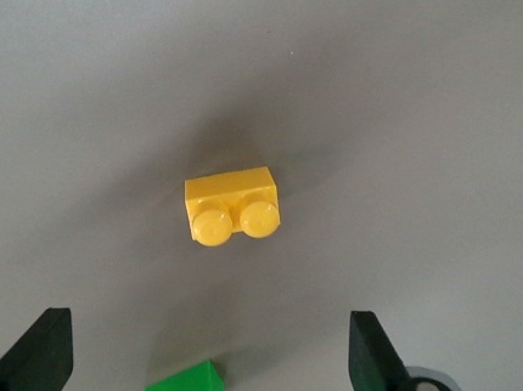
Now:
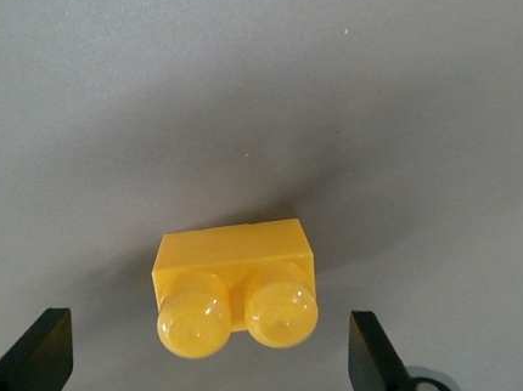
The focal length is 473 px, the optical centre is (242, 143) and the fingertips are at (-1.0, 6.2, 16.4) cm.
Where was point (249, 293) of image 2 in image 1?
[241, 209]
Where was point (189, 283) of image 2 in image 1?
[206, 206]
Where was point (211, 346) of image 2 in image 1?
[222, 238]
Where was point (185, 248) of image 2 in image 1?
[200, 187]
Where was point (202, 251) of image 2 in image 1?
[210, 188]
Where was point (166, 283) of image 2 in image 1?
[193, 207]
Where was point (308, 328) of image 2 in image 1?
[276, 225]
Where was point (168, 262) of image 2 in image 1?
[192, 196]
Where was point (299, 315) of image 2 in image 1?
[270, 218]
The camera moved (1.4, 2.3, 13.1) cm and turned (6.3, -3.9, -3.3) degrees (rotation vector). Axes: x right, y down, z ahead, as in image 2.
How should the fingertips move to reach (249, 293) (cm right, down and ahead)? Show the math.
Same point in image 1: (241, 209)
Lens distortion: small
Corrected for the turn = (241, 209) rotated by (-6.3, 3.9, 3.3) degrees = (268, 264)
Shift in y = 264 - 293 = -29 px
Pixels from centre = 264 - 143 = 121 px
Depth = (focal length * move down - pixels from centre * move ahead) / shift = (473 * 2.3 - 121 * 13.1) / (-29) = (1087.9 - 1585.1) / (-29) = -497.2 / (-29) = 17.1 cm
Right of the camera = (x - centre x) * depth / focal length = (249 - 242) * 17.1 / 473 = 0.3 cm
Down from the camera = (y - centre y) * depth / focal length = (293 - 143) * 17.1 / 473 = 5.4 cm
Offset = (right, down, depth) - fingertips = (0.3, 5.4, 17.1) - (-1.0, 6.2, 16.4) = (1.3, -0.8, 0.7) cm
Between the fingers? maybe
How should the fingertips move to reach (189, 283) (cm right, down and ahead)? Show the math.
Same point in image 1: (206, 206)
Lens distortion: small
Corrected for the turn = (206, 206) rotated by (-6.3, 3.9, 3.3) degrees = (233, 258)
Shift in x = 233 - 189 = 44 px
Pixels from centre = 233 - 242 = -9 px
Depth = (focal length * move right - pixels from centre * move ahead) / shift = (473 * 1.4 - (-9) * 13.1) / 44 = (662.2 - (-117.9)) / 44 = 780.1 / 44 = 17.7 cm
Right of the camera = (x - centre x) * depth / focal length = (189 - 242) * 17.7 / 473 = -2.0 cm
Down from the camera = (y - centre y) * depth / focal length = (283 - 143) * 17.7 / 473 = 5.2 cm
Offset = (right, down, depth) - fingertips = (-2.0, 5.2, 17.7) - (-1.0, 6.2, 16.4) = (-1.0, -1.0, 1.3) cm
Between the fingers? maybe
